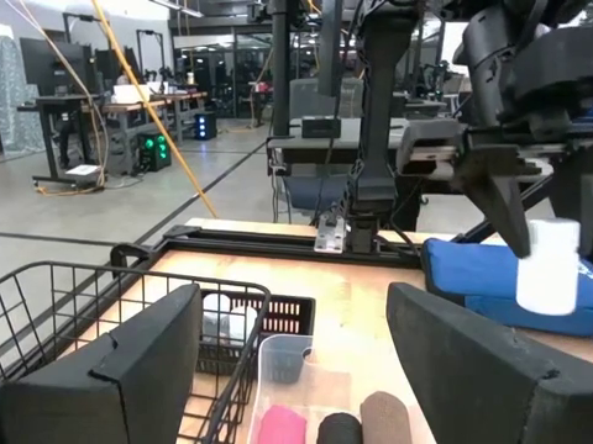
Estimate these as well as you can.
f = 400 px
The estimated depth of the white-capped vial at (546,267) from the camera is 26.4cm.
